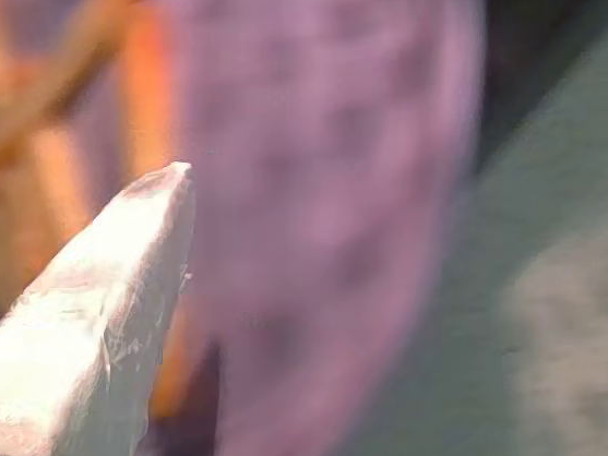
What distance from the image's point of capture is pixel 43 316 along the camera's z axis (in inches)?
3.56

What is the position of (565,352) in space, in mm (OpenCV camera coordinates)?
(77, 37, 200)

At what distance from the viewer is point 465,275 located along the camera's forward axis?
0.702 feet

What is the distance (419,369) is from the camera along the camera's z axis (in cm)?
22.3

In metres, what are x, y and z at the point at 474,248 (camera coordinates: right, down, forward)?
(0.052, 0.006, 0.212)

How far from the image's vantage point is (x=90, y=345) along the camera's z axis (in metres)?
0.086

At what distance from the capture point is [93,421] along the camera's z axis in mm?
83

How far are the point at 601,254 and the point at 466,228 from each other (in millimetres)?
41

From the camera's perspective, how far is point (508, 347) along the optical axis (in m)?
0.209

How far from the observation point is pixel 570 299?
19.9 centimetres

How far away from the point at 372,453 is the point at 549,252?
91mm

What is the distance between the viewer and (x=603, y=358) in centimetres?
19.5

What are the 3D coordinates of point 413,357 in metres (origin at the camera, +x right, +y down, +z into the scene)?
(0.035, 0.042, 0.224)

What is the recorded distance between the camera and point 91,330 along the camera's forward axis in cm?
8.8
